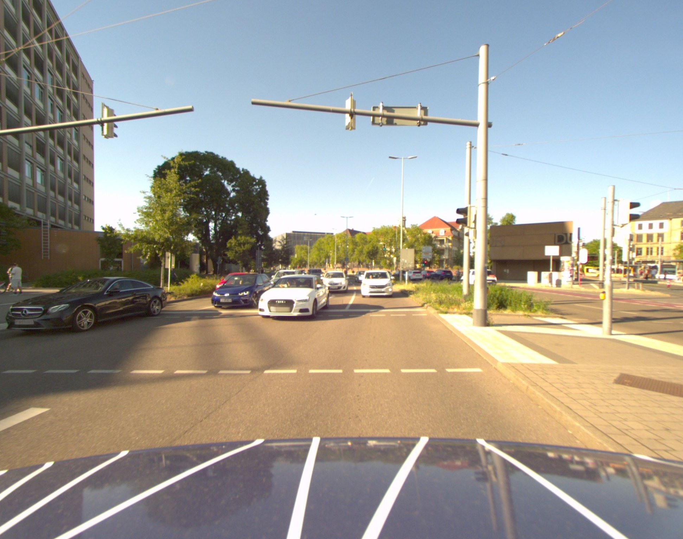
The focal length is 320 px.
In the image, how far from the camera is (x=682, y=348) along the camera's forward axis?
24.8 feet

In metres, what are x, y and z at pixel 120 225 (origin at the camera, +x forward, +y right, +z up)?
(14.30, -10.46, 2.05)

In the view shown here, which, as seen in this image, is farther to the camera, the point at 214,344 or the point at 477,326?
the point at 477,326

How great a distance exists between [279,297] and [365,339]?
3368 millimetres

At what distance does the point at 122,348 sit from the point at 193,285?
1407 centimetres

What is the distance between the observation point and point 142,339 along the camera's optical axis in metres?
7.72

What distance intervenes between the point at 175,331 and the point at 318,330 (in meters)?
4.02

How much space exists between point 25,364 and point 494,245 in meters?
48.9

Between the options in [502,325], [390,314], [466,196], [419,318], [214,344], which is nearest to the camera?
[214,344]

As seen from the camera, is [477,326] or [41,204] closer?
[477,326]

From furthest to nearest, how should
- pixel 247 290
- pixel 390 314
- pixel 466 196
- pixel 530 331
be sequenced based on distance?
pixel 466 196 → pixel 247 290 → pixel 390 314 → pixel 530 331

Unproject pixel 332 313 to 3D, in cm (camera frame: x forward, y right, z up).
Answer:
(1205, -42, -168)

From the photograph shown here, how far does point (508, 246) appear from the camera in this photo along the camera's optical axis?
45277 millimetres

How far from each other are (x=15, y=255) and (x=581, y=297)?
43.9 metres

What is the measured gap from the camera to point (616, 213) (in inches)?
314

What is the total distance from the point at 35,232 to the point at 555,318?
39.0m

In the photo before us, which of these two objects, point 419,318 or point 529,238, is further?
point 529,238

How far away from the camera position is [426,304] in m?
13.6

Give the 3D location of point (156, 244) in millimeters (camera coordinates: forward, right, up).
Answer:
(15781, -9621, 1271)

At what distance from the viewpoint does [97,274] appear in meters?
24.0

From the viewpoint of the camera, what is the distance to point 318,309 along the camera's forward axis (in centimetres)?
1247

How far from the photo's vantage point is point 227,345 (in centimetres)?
702

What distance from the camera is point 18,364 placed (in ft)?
18.1
